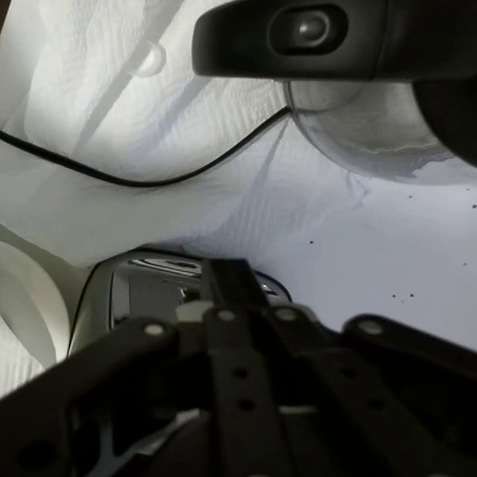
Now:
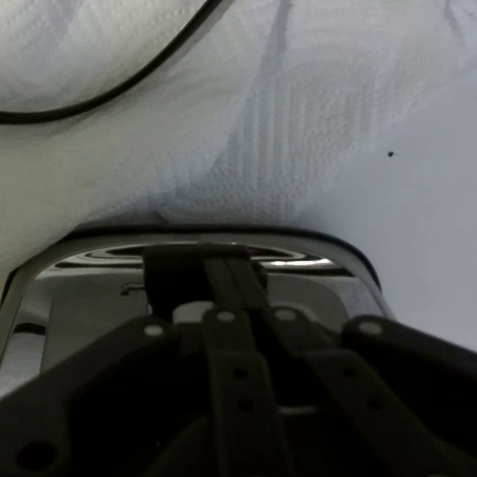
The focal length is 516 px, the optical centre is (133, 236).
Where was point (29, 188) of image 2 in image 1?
[118, 219]
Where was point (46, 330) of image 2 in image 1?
[124, 289]
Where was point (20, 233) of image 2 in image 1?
[106, 242]
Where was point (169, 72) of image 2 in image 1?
[205, 176]
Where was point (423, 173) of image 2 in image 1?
[326, 255]
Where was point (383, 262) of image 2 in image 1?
[299, 300]
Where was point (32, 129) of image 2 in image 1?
[128, 189]
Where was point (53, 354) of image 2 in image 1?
[130, 299]
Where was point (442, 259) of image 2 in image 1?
[331, 305]
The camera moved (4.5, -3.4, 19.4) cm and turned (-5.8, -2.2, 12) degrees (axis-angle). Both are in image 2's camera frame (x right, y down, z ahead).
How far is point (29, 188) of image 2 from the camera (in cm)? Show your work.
In image 1: (118, 219)
Lens distortion: small
With the camera's turn undone = (118, 219) rotated by (5.8, 2.2, -12) degrees = (129, 168)
Disparity in x = 129 − 29 = 100 px
Pixels from centre = 129 − 133 = -4 px
Depth = (focal length × move right − pixels from centre × move ahead) ÷ disparity = (516 × 4.5 − (-4) × 19.4) ÷ 100 = (2322 − (-77.6)) ÷ 100 = 2399.6 ÷ 100 = 24.0 cm
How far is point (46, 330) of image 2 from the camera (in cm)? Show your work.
In image 1: (124, 289)
Lens distortion: small
With the camera's turn undone = (124, 289) rotated by (5.8, 2.2, -12) degrees = (149, 236)
Disparity in x = 149 − 46 = 103 px
Pixels from centre = 149 − 133 = 16 px
Depth = (focal length × move right − pixels from centre × move ahead) ÷ disparity = (516 × 4.5 − 16 × 19.4) ÷ 103 = (2322 − 310.4) ÷ 103 = 2011.6 ÷ 103 = 19.5 cm
